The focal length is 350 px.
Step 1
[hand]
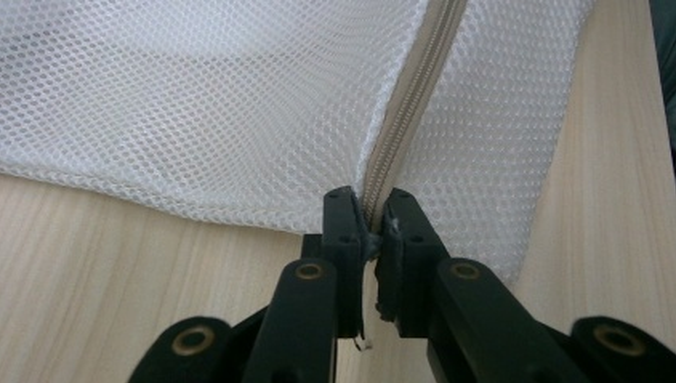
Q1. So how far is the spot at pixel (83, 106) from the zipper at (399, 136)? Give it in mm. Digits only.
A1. 176

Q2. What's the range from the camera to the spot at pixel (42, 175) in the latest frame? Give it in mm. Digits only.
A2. 168

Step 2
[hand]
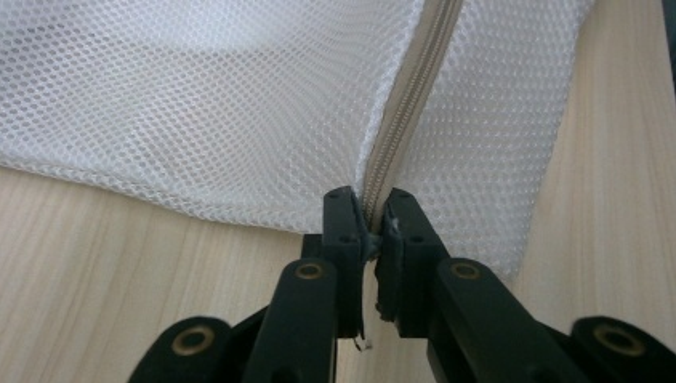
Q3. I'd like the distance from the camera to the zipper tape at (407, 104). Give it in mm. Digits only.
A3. 97

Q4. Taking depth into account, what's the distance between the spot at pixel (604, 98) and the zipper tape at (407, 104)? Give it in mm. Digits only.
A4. 154

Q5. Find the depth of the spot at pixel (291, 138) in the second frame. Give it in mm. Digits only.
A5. 163

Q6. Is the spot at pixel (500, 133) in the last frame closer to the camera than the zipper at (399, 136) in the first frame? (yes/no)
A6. no

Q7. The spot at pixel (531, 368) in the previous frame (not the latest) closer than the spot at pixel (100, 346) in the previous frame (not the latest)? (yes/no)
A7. yes

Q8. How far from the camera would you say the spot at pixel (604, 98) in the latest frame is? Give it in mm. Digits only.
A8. 185

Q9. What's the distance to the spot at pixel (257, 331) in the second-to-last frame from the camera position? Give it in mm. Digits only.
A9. 64

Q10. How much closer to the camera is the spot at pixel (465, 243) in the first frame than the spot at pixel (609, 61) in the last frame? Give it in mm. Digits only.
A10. 80

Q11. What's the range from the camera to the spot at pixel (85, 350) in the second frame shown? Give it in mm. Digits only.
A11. 146

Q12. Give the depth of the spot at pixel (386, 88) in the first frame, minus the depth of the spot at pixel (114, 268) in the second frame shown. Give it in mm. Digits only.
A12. -57

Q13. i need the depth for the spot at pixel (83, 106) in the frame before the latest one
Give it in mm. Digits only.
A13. 182

